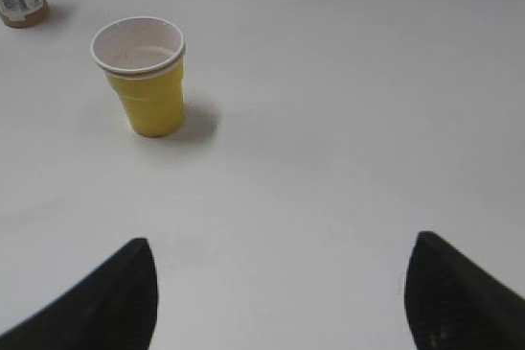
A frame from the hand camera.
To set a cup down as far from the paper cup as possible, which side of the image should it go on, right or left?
right

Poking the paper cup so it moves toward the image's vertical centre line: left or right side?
left

